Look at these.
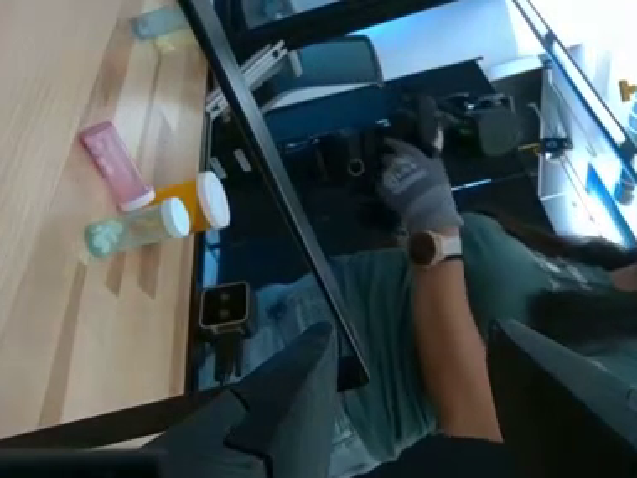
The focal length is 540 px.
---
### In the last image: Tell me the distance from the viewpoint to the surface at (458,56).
350.7 cm from the camera.

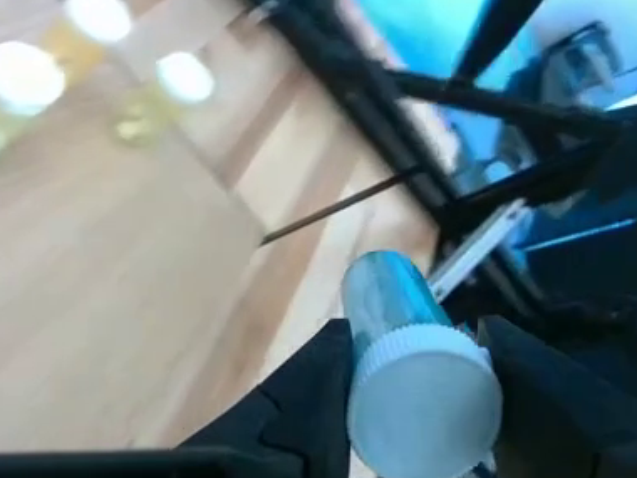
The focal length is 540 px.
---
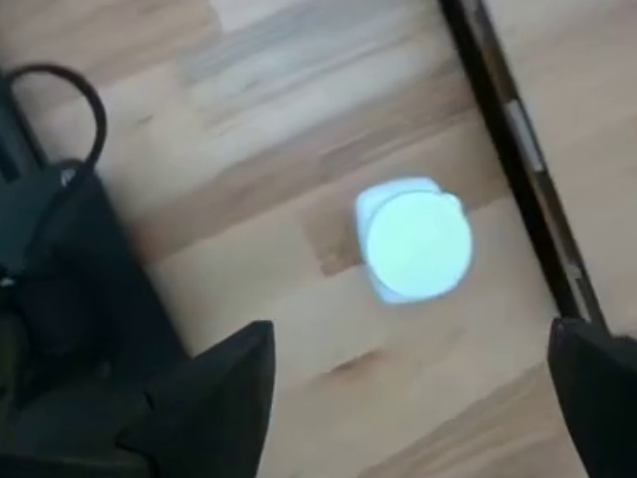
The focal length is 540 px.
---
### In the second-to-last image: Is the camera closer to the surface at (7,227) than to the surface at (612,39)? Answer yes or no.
yes

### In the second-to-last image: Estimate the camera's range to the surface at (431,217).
It's about 65.0 cm away.

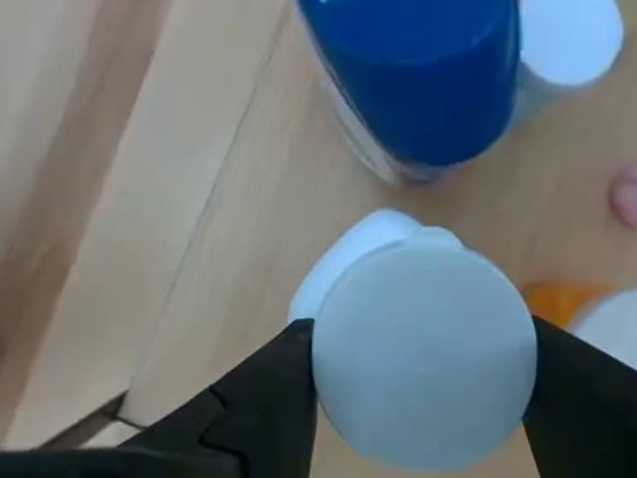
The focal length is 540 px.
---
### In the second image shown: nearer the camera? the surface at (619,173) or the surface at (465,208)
Going with the surface at (619,173).

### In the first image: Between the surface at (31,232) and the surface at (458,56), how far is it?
My estimate is 357.1 cm.

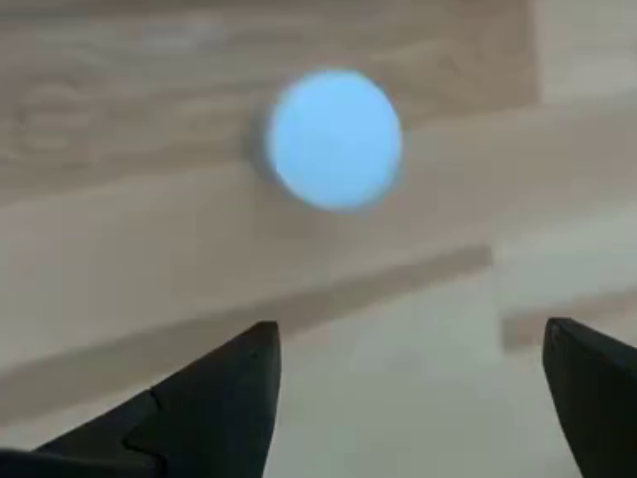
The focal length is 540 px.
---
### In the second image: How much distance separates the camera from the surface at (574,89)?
About 239.5 cm from the camera.

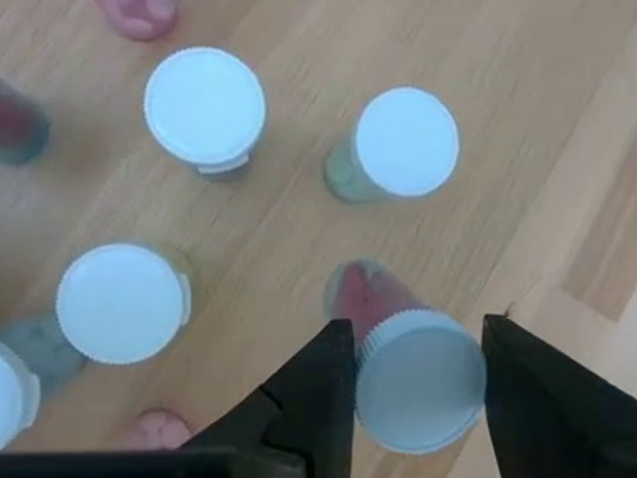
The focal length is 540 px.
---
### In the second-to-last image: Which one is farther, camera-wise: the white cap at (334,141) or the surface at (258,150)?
It's the surface at (258,150).

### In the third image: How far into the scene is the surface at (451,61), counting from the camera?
The camera is 27.4 cm from the surface at (451,61).

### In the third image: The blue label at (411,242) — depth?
About 19.7 cm.

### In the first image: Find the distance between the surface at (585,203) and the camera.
About 345.1 cm from the camera.

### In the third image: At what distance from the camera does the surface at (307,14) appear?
Looks like 27.4 cm.

